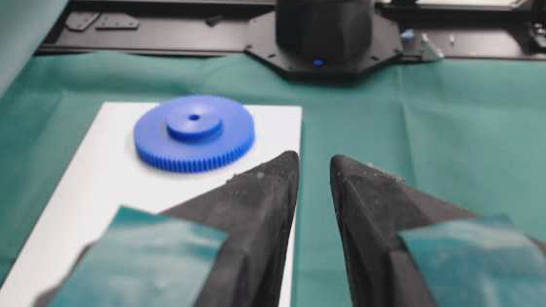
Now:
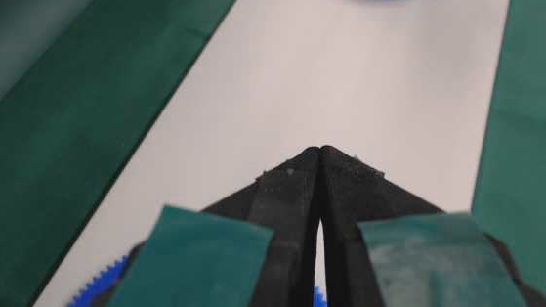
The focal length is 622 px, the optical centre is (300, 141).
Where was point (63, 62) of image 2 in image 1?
out of view
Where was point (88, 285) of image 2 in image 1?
out of view
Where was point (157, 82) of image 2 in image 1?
out of view
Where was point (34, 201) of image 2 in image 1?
out of view
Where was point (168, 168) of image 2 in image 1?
out of view
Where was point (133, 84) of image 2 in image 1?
out of view
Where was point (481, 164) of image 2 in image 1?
out of view
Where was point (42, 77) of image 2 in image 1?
out of view
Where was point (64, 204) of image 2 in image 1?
out of view
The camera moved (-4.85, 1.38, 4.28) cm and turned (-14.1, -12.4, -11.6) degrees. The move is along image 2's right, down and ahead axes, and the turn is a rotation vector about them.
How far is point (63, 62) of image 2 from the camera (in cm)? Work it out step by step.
Match in image 1: out of view, so can't triangulate
Estimated depth ≈ 53.1 cm
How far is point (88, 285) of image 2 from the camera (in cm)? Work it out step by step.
Match in image 1: out of view, so can't triangulate
Estimated depth ≈ 37.9 cm
